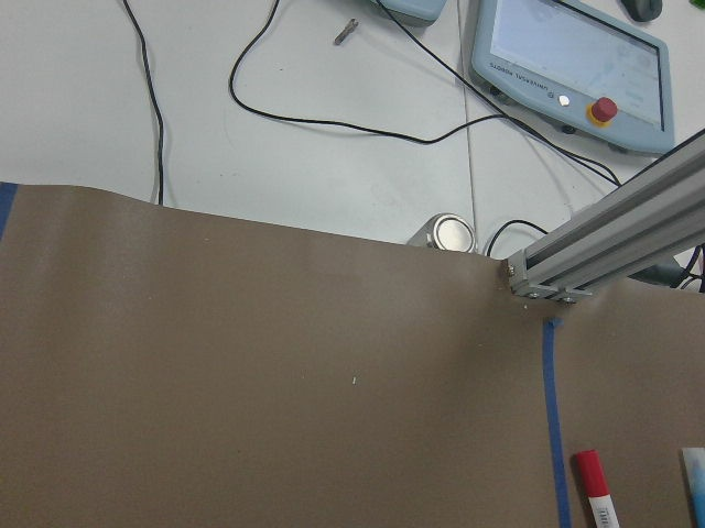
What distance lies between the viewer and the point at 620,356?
43.3cm

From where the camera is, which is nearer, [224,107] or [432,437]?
[432,437]

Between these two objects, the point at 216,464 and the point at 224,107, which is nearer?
the point at 216,464

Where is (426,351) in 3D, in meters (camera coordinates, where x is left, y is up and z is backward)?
(-0.055, -0.064, -0.381)

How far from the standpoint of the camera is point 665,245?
12.92 inches

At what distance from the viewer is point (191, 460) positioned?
1.009 feet

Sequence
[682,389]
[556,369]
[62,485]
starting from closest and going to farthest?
[62,485], [556,369], [682,389]

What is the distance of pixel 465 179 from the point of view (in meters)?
0.59

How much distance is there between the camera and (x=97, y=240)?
1.099 ft

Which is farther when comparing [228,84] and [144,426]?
[228,84]

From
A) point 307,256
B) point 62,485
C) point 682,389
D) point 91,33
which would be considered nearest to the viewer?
point 62,485

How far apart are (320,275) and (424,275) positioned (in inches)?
3.34

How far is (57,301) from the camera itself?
315mm

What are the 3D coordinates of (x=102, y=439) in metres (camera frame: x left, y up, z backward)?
(0.145, -0.101, -0.297)

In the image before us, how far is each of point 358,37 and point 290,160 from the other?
0.20 metres

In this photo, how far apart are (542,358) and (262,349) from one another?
223 mm

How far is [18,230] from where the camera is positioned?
1.061 feet

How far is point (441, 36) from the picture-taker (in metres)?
0.67

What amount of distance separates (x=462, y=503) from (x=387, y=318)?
13.6 cm

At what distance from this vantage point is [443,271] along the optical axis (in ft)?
1.34

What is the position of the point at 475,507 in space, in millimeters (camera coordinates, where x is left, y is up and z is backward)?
(-84, -166, -350)

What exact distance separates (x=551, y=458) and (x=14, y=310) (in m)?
0.38

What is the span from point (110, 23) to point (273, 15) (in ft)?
0.58
